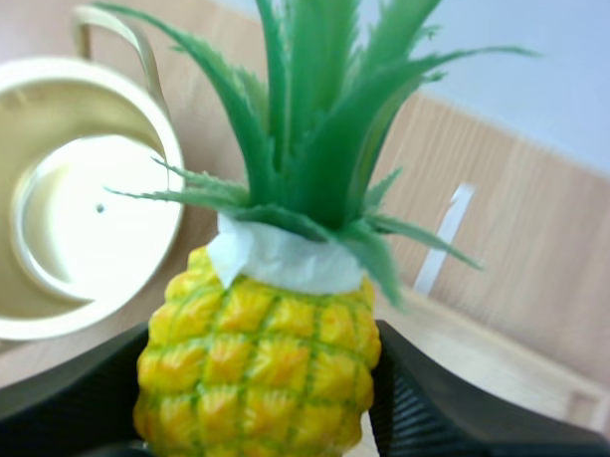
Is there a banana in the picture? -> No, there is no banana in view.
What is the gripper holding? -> a toy pineapple
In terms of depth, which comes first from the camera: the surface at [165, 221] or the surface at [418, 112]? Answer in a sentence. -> Out of the surface at [165, 221] and the surface at [418, 112], closest to the camera is the surface at [165, 221].
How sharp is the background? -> blurry and out of focus
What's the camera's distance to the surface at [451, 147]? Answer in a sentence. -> The surface at [451, 147] appears at a camera distance of 298 millimetres.
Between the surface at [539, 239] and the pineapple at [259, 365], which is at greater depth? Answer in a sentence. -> Of the pair the surface at [539, 239] and the pineapple at [259, 365], the one farther out is the surface at [539, 239].
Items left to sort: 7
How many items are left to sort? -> 7 items
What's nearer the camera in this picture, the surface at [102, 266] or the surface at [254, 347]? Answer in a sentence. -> Checking the surface at [102, 266] against the surface at [254, 347], the one with less depth is the surface at [254, 347].
